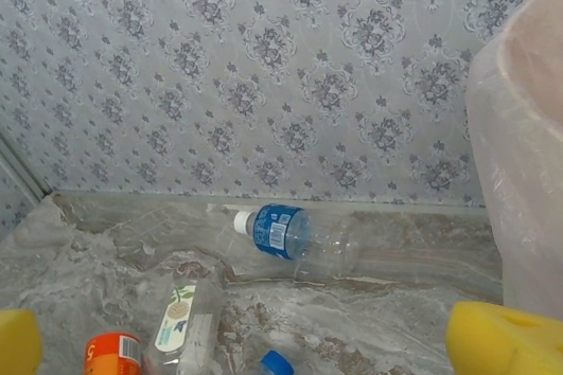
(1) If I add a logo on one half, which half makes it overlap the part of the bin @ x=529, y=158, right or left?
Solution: Right
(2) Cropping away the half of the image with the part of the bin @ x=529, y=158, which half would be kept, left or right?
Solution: Left
